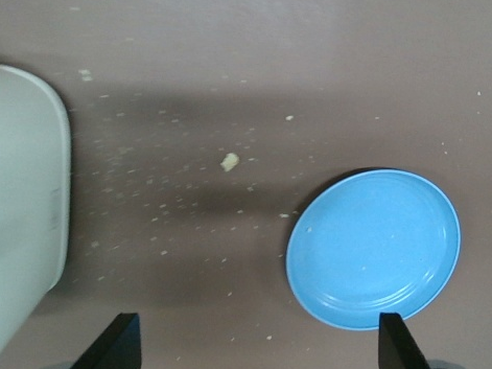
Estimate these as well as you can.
Question: Give me the in-plane correction for aiming the gripper at the white toaster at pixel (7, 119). A rough figure will do.
Answer: Approximately 19 cm left and 9 cm up.

Question: 30 cm forward along the gripper axis — would that still leave it short of the white toaster?
Answer: nope

Question: How distant is the blue plate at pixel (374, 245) from the gripper fingertips? A rough figure will do.
Answer: The gap is 32 cm.

